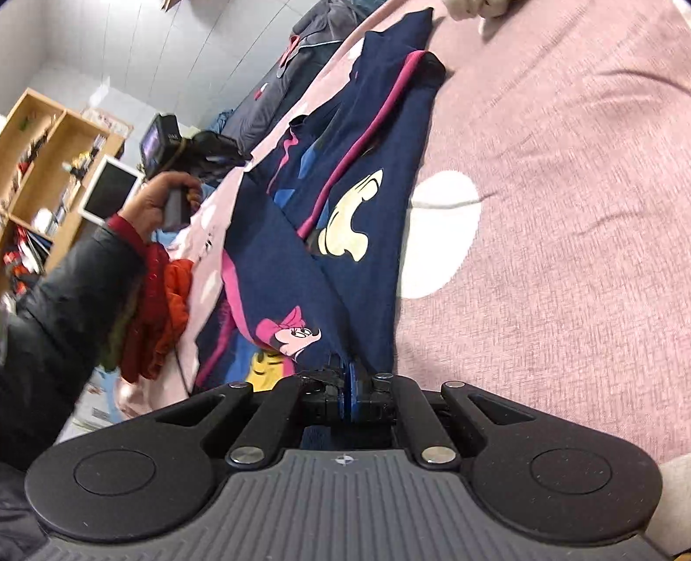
Operator: Which of the two, the pink dotted bedspread at (563, 214) or the spot at (413, 332), is further from the camera?
[A] the spot at (413, 332)
[B] the pink dotted bedspread at (563, 214)
Robot: [A] the spot at (413, 332)
Operator: If I'm looking through this camera, how far away is the spot at (410, 25)?
[A] 24.3 centimeters
[B] 49.8 centimeters
[C] 5.8 centimeters
[D] 11.9 centimeters
Robot: [A] 24.3 centimeters
Operator: I want to know how far the pink dotted bedspread at (563, 214) is from the spot at (391, 316).
[A] 9.5 centimeters
[B] 6.2 centimeters
Robot: [A] 9.5 centimeters
Operator: Estimate depth: the spot at (391, 316).
[A] 16.1 centimeters
[B] 6.5 centimeters
[C] 10.2 centimeters
[D] 25.5 centimeters
Robot: [A] 16.1 centimeters
Operator: Say the depth of the spot at (326, 98).
[A] 12.3 centimeters
[B] 19.1 centimeters
[C] 46.2 centimeters
[D] 29.7 centimeters
Robot: [C] 46.2 centimeters
Operator: Let me know the depth of the spot at (210, 98).
[A] 133.2 centimeters
[B] 197.4 centimeters
Robot: [B] 197.4 centimeters
Operator: How far back from the lens is the spot at (196, 173)?
[A] 41.7 centimeters
[B] 80.3 centimeters
Robot: [A] 41.7 centimeters
